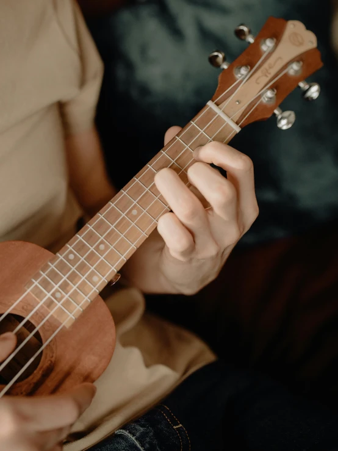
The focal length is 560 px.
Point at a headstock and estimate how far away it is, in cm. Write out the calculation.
Pixel: (266, 72)
Edges: (225, 113), (310, 32)
Size in the image = sqrt((310 - 225)^2 + (113 - 32)^2) = 117 px
True size: about 10.0 cm
Depth = focal length * true size / size in the image = 560 * 10.0 / 117 = 47.9 cm
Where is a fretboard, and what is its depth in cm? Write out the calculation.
Pixel: (119, 225)
Edges: (47, 307), (218, 115)
Size in the image = sqrt((218 - 47)^2 + (307 - 115)^2) = 257 px
True size: about 20.8 cm
Depth = focal length * true size / size in the image = 560 * 20.8 / 257 = 45.3 cm
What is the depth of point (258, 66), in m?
0.468
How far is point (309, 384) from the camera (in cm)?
61.2
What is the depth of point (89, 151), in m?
0.600
